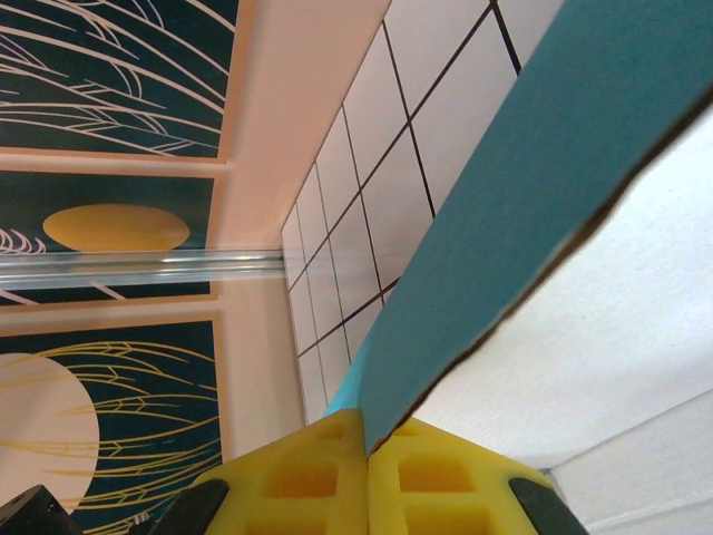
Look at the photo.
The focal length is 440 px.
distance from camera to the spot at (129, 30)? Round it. The distance between the lens and the spot at (129, 30) is 32 centimetres.
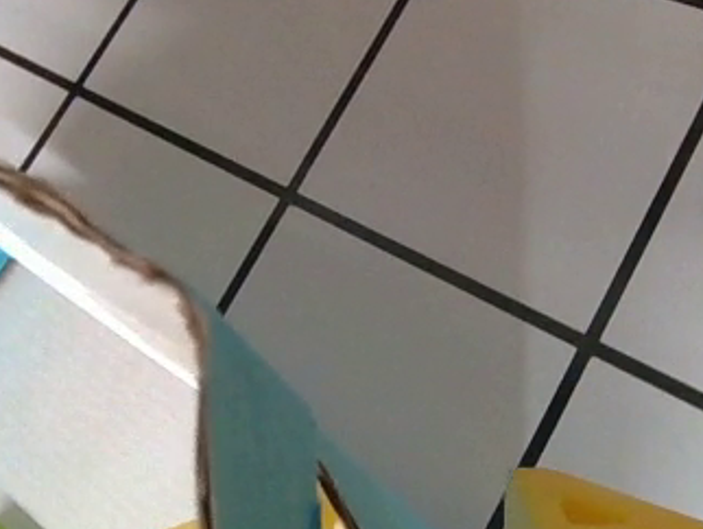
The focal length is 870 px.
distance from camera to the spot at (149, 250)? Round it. The distance between the lens and the spot at (149, 250) is 27 centimetres.
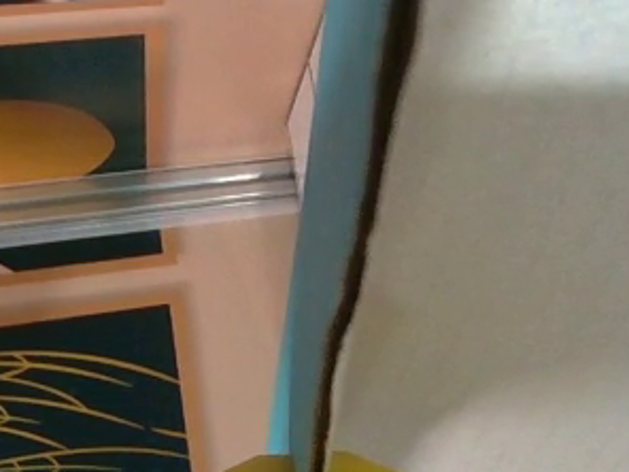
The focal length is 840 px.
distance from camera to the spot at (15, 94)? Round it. The distance between the lens and the spot at (15, 94) is 55 centimetres.
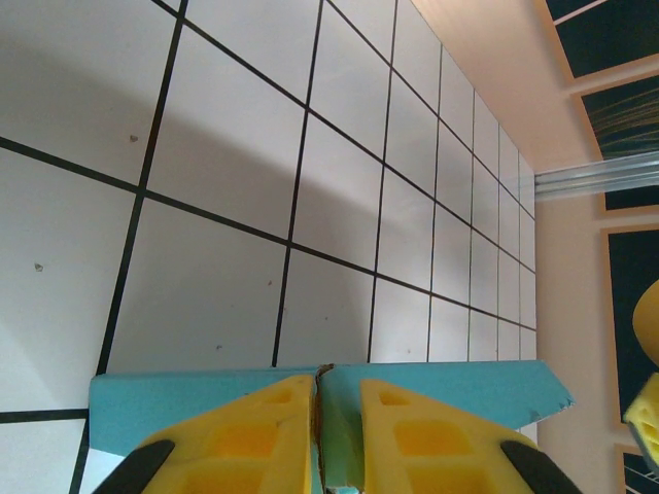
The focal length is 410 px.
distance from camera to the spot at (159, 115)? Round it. The distance between the lens and the spot at (159, 115) is 20 centimetres.
